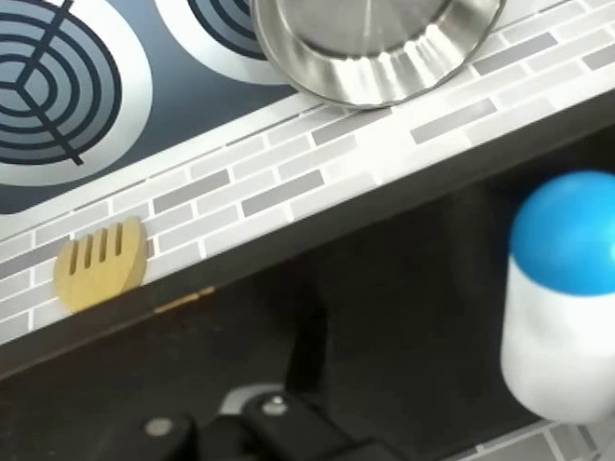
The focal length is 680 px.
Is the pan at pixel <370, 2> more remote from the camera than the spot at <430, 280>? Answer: Yes
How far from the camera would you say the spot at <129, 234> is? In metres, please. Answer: It's 0.346m away.
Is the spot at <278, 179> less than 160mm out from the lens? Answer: No
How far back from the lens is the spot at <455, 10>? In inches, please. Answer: I'd estimate 13.2in.
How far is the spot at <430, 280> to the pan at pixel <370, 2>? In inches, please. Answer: Straight line: 8.4in.
